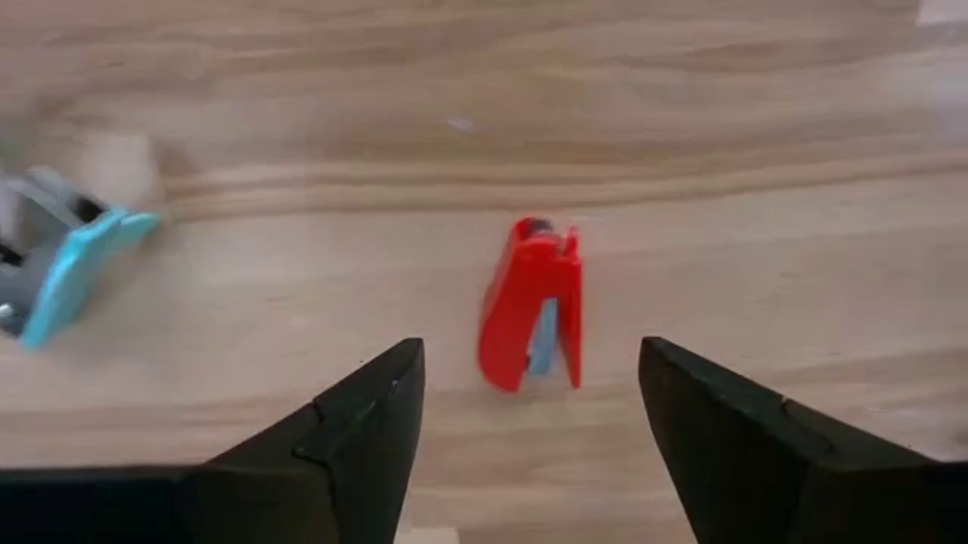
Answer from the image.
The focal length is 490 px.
[request] Which side of the light blue remover located at (x=65, y=272) would you tap to send it toward the middle of the picture, right or left?
[reply] Left.
[request] From the camera's view, would pushing the light blue remover located at (x=65, y=272) on its left side make it slide toward the small red staple remover located at (x=530, y=324)?
[reply] Yes.
